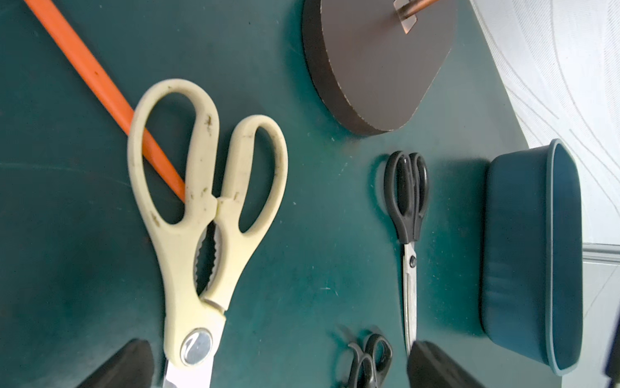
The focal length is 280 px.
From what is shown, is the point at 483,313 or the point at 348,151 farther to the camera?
the point at 483,313

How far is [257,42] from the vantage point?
16.2 cm

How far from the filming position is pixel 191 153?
0.123m

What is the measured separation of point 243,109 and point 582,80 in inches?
19.82

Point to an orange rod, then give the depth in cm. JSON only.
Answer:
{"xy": [80, 52], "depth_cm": 10.0}

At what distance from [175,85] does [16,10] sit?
0.191 ft

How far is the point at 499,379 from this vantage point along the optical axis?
374mm

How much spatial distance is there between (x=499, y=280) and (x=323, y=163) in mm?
260

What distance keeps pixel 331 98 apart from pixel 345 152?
0.039m

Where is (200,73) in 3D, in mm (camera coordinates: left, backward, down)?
(56, -138, -57)

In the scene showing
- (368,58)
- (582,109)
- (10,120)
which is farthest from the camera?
(582,109)

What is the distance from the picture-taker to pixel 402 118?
22.1 centimetres

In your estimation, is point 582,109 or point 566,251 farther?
point 582,109

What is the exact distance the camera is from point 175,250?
113mm

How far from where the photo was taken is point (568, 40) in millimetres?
397

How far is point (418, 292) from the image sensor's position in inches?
10.34

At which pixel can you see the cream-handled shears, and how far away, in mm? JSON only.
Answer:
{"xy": [206, 216], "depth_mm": 122}

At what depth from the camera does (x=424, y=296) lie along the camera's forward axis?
26.9 cm

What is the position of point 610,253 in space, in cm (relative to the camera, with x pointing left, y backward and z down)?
(-63.6, -66.7, 12.0)
